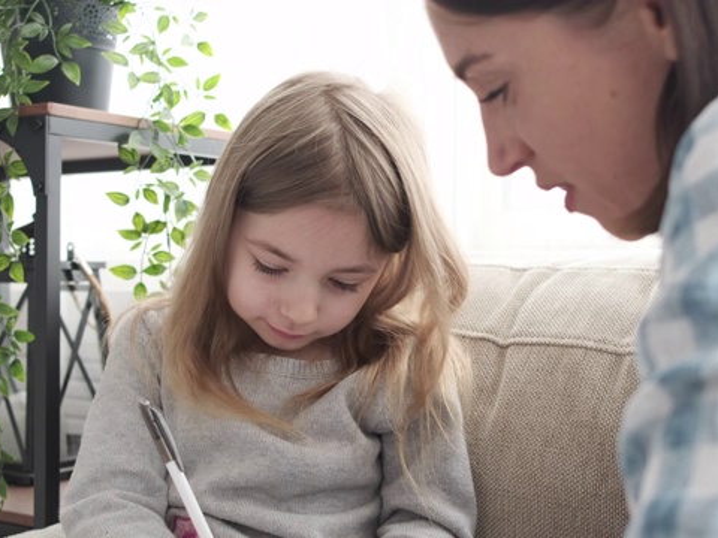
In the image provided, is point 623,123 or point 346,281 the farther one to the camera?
point 346,281

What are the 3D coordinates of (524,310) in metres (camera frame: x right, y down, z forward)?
(0.18, 0.04, 1.25)

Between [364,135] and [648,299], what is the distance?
1.10 feet

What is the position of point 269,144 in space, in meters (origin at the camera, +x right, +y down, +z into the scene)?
(-0.09, -0.13, 1.23)

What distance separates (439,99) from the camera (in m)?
1.87

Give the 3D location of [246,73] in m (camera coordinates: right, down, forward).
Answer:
(-0.20, -0.35, 2.14)

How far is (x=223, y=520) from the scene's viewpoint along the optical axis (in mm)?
1196

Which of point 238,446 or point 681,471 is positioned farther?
point 238,446

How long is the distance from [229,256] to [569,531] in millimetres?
448

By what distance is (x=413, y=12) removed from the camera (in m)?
1.89

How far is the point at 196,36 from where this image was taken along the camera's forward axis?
85.1 inches

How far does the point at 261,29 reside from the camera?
7.01 feet

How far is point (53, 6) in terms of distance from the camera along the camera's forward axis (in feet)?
5.37

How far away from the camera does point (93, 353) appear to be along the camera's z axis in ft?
8.02

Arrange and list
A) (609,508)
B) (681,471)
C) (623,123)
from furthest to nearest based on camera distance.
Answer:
(609,508) → (623,123) → (681,471)

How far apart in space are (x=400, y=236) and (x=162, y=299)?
320mm

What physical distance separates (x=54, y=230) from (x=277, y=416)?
1.51 feet

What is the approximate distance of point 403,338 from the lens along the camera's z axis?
1297mm

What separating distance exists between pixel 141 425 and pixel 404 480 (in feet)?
0.92

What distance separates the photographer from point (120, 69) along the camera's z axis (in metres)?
2.27

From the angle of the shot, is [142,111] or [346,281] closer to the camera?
[346,281]

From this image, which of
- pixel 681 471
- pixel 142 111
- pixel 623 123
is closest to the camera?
pixel 681 471

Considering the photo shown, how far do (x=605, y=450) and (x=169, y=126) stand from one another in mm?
804
